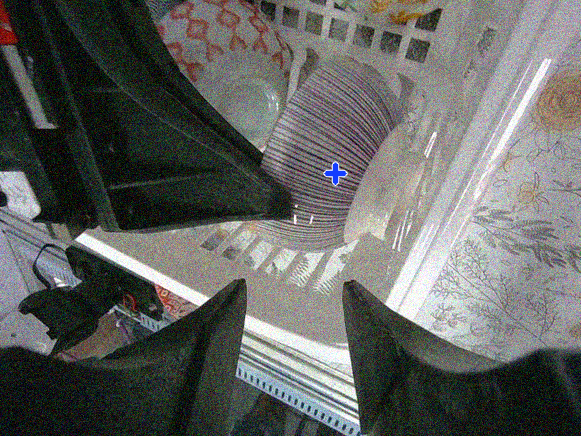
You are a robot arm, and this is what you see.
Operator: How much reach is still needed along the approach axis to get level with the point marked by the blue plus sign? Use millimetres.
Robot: 37
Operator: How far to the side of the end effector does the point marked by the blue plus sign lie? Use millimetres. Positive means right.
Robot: 19
